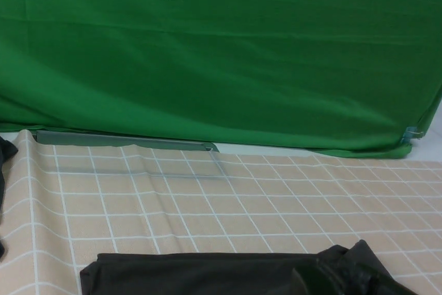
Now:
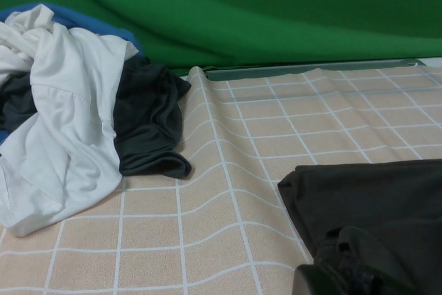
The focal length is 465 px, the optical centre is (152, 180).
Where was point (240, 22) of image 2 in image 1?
[72, 92]
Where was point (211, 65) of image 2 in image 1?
[41, 124]
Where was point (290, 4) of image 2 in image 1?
[116, 85]
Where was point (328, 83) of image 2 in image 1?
[140, 162]
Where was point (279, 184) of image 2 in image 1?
[81, 272]
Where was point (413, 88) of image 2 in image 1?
[204, 175]
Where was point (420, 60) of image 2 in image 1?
[215, 145]
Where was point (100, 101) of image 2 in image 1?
out of view
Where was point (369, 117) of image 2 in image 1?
[166, 202]
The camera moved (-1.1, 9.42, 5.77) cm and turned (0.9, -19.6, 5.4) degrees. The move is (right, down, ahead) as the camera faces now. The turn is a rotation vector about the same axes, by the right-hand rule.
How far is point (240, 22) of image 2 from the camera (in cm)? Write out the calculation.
Match in image 1: (72, 92)
Lens distortion: small
Corrected for the turn = (72, 92) rotated by (-0.9, 19.6, -5.4) degrees = (225, 100)
Shift in y = 100 - 22 = 78 px
Pixels from centre = 100 - 180 = -80 px
Depth = (focal length · move down - pixels from centre · move ahead) / shift = (465 · 9.42 - (-80) · 5.77) / 78 = (4380.3 - (-461.6)) / 78 = 4841.9 / 78 = 62.1 cm
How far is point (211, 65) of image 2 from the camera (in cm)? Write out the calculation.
Match in image 1: (41, 124)
Lens distortion: small
Corrected for the turn = (41, 124) rotated by (-0.9, 19.6, -5.4) degrees = (198, 136)
Shift in y = 136 - 65 = 71 px
Pixels from centre = 136 - 180 = -44 px
Depth = (focal length · move down - pixels from centre · move ahead) / shift = (465 · 9.42 - (-44) · 5.77) / 71 = (4380.3 - (-253.88)) / 71 = 4634.18 / 71 = 65.3 cm
